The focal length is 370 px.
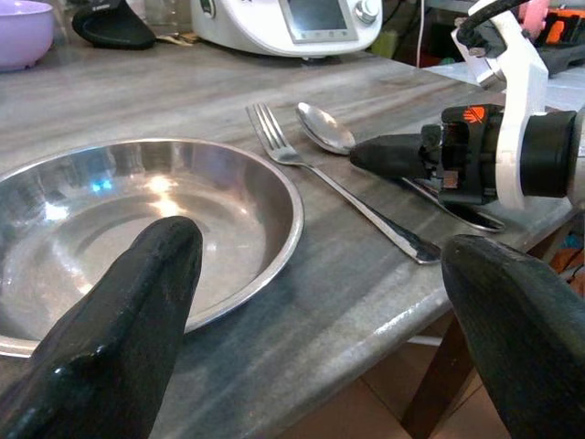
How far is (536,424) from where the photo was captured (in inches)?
2.60

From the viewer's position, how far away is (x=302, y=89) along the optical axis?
45.4cm

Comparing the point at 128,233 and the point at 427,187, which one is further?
the point at 427,187

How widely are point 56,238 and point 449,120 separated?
0.231 metres

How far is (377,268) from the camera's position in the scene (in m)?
0.204

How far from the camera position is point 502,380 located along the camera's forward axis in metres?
0.074

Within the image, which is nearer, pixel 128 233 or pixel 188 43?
pixel 128 233

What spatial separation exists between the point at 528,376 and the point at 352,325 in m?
0.108

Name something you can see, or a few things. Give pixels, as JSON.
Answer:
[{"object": "steel bowl", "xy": [137, 229]}]

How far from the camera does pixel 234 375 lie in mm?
148

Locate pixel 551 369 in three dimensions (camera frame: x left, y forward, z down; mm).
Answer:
(-43, 62, 25)

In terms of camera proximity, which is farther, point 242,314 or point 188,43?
point 188,43

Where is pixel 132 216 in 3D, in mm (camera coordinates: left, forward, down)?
(97, 221, -2)

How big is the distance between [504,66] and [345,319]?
0.175m

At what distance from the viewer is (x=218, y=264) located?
19.6 centimetres

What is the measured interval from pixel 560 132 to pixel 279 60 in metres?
0.444

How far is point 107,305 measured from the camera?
62 millimetres

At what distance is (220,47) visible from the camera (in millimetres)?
612
